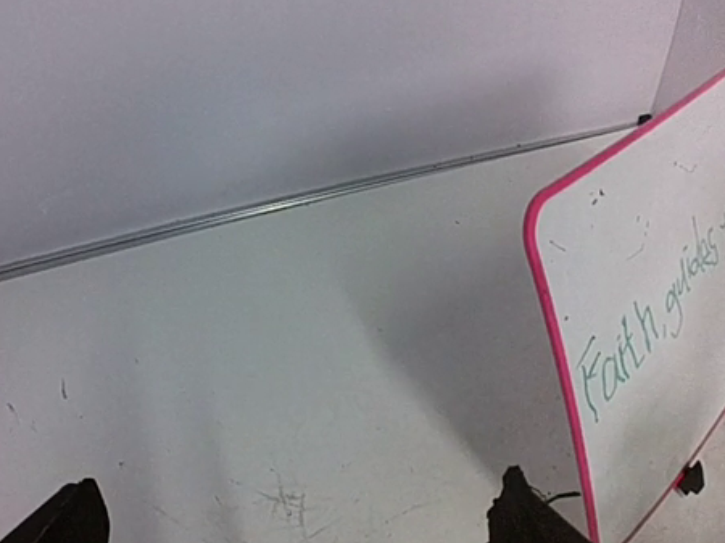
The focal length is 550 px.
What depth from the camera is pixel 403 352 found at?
53.7cm

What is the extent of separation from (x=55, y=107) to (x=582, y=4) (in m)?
0.704

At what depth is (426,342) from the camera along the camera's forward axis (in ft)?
1.789

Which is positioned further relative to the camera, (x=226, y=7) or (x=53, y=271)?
(x=53, y=271)

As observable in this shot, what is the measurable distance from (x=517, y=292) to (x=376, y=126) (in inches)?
11.16

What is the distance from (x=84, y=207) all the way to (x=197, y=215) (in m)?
0.149

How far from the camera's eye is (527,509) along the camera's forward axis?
0.091m

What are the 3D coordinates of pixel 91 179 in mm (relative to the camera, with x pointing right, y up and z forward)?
(-325, 108, 596)

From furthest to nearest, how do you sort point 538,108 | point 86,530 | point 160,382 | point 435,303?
point 538,108 → point 435,303 → point 160,382 → point 86,530

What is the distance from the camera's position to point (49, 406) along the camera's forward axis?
470mm

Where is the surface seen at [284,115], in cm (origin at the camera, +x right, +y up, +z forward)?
(-9.3, 18.8, 63.7)

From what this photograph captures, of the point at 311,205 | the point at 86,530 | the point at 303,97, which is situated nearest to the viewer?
the point at 86,530

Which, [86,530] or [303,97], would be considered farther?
[303,97]

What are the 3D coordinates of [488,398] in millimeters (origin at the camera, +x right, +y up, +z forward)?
(120, -120, 501)

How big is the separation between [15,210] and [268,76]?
1.165ft

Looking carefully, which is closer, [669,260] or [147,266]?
[669,260]

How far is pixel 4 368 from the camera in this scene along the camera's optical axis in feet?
1.625

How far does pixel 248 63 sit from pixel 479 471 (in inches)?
18.98

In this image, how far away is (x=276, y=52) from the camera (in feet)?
1.892

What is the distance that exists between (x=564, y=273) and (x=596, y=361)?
0.223 ft

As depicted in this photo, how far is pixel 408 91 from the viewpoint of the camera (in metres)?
0.680

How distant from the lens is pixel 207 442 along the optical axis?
1.511ft

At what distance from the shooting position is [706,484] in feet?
1.408
